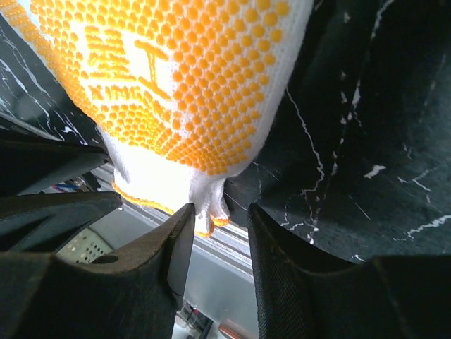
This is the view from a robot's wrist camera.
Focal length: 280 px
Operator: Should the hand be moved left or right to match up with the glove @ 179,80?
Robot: Left.
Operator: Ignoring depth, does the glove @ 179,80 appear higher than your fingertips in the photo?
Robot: Yes.
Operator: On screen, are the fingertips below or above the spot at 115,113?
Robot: Below.
